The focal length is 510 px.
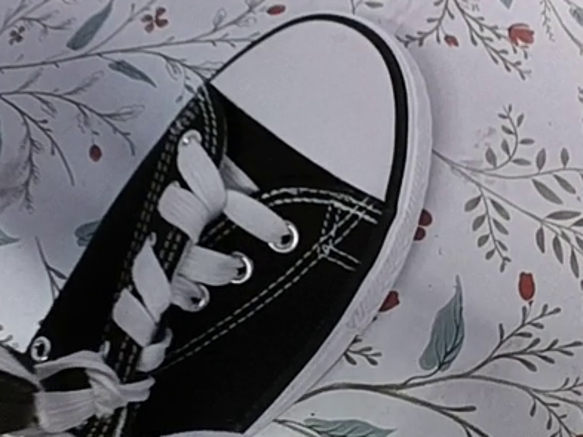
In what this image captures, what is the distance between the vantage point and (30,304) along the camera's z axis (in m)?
0.189

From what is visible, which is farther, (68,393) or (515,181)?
(515,181)

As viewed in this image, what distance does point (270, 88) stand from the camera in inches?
5.90

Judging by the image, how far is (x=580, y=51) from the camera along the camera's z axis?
177 millimetres

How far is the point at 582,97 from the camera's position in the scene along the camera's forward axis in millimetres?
172

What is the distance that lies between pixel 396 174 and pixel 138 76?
0.126m

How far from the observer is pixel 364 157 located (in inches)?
5.71

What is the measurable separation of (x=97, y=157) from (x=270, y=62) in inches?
3.63

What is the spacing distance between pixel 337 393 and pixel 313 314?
3.6cm

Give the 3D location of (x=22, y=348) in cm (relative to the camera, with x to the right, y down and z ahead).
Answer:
(-11.0, 5.4, 18.4)

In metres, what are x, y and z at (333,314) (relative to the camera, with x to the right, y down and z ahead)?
(0.012, 0.028, 0.143)

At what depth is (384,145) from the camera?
0.146 m

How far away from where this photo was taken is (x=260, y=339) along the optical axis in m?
0.144

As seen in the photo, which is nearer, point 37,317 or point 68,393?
point 68,393

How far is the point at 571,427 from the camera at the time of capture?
14.3 centimetres

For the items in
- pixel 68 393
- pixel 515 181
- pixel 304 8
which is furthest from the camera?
pixel 304 8

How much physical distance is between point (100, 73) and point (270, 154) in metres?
0.116

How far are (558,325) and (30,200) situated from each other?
21.6 cm

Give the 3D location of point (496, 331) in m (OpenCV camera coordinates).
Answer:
(0.068, 0.038, 0.157)

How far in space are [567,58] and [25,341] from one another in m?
0.250

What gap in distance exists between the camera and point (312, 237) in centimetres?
14.3

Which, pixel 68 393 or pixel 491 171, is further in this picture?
pixel 491 171

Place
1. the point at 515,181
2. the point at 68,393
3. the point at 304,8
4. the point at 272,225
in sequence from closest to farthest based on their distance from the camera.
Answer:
the point at 68,393, the point at 272,225, the point at 515,181, the point at 304,8
